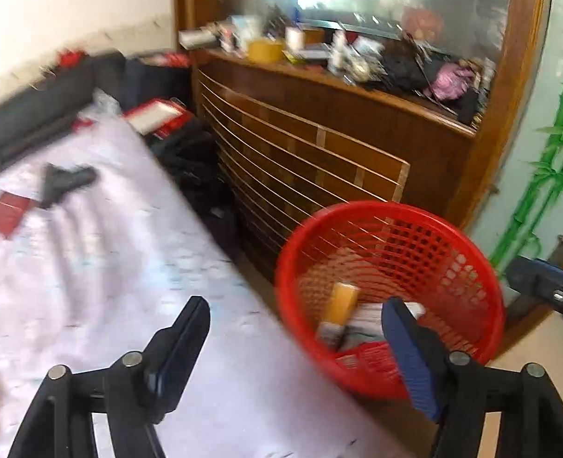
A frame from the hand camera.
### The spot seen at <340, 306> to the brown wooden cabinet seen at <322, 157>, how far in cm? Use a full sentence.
The straight-line distance between the spot seen at <340, 306> and the brown wooden cabinet seen at <322, 157> is 42.3 centimeters.

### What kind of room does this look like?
It looks like a bedroom, with a sheet-covered bed beside a wooden dresser.

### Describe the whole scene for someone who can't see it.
A round red plastic basket with a few items inside sits beside a bed covered in a pale floral sheet. Behind it is a dark wooden dresser with a mirror and a cluttered top. Black gripper parts show along the bottom and right edges, and a green plant design is on the wall at the right.

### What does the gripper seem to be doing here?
It seems to be putting items into a basket or taking them out of it.

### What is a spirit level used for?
It is used to check whether a surface is perfectly horizontal or vertical.

